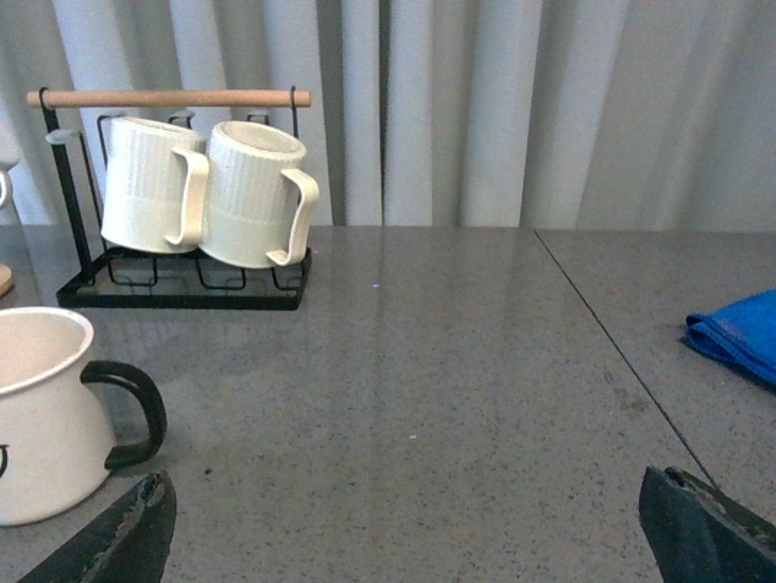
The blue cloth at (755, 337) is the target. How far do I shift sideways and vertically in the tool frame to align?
It's 28.4 cm right and 12.3 cm down in the gripper's frame.
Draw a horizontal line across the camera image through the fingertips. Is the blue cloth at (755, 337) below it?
No.
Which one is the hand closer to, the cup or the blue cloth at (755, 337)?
Pretty sure it's the cup.
